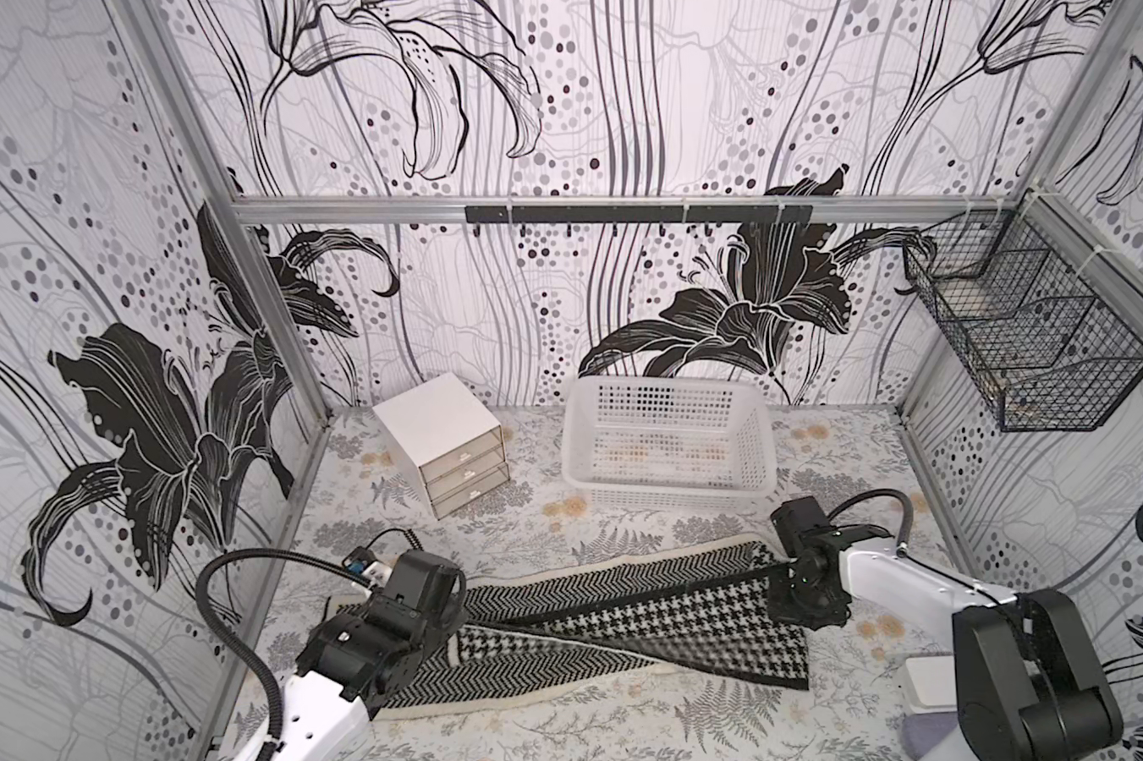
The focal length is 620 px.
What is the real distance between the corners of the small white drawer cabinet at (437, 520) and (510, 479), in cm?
14.9
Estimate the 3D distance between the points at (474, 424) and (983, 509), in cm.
87.6
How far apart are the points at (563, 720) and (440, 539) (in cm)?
36.8
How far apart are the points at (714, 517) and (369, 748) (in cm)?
63.7
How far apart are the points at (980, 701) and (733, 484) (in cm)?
65.4
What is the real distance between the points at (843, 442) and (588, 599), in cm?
59.4
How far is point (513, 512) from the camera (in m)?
1.081
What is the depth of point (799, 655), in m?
0.873
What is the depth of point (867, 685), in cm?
88.4
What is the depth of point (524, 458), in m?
1.155
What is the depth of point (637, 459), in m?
1.147
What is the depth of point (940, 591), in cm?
54.3
